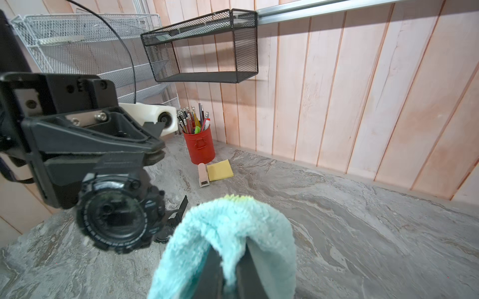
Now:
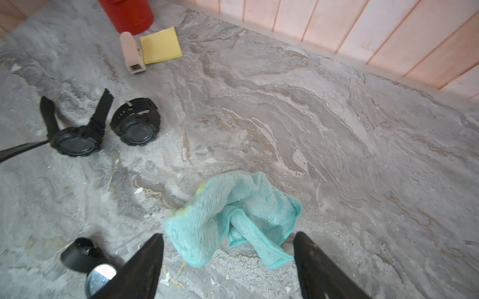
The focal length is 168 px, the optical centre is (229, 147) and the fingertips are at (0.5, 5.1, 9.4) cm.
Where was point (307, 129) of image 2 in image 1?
[337, 229]
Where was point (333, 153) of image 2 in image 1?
[367, 251]
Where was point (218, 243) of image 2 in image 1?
out of view
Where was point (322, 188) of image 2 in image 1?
[367, 285]
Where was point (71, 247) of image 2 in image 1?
out of view
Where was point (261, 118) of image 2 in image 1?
[296, 219]
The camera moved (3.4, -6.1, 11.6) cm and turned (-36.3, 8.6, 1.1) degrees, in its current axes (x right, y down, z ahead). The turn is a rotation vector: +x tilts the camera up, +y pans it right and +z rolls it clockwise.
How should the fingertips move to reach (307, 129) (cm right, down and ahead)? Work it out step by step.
Same point in image 1: (337, 229)
Lens distortion: small, but non-square pixels can throw off triangulation
Depth by eye ≈ 28.4 cm
Right of the camera ≈ 13.3 cm
Down from the camera ≈ -2.9 cm
Offset = (right, down, depth) - fingertips = (13.3, -2.9, 28.4) - (0.5, 5.1, 9.4) = (12.8, -8.0, 19.0) cm
Between the fingers? no
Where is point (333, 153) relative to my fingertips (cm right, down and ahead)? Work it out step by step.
Same point in image 1: (367, 251)
Lens distortion: small, but non-square pixels can throw off triangulation
Depth by eye ≈ 26.8 cm
Right of the camera = (x - centre x) · depth / focal length = (333 - 229) · 26.8 / 168 = 16.6 cm
Down from the camera = (y - centre y) · depth / focal length = (153 - 147) · 26.8 / 168 = 1.0 cm
Offset = (right, down, depth) - fingertips = (16.6, 1.0, 26.8) - (0.5, 5.1, 9.4) = (16.1, -4.1, 17.4) cm
Between the fingers? no
